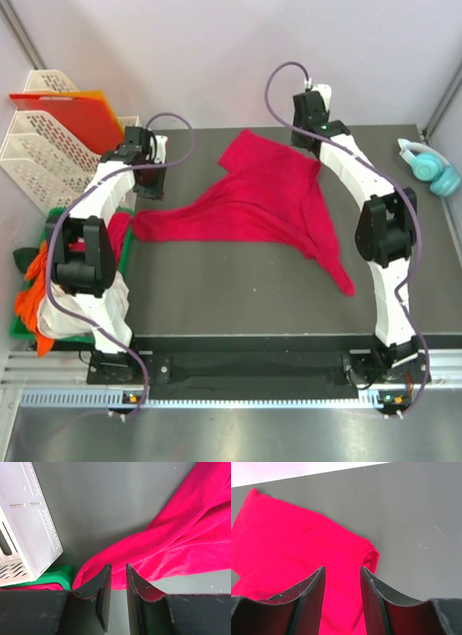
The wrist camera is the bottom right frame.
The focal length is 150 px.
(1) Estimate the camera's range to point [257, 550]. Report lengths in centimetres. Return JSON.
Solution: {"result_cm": 29.2}
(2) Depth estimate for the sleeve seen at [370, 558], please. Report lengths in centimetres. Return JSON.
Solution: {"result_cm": 28.8}
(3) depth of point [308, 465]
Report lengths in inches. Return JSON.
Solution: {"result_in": 11.1}
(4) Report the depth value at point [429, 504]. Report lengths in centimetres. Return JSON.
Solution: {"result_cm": 29.9}
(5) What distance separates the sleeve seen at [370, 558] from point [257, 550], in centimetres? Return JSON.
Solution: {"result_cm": 22.9}
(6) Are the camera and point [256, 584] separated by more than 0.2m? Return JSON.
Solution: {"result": true}
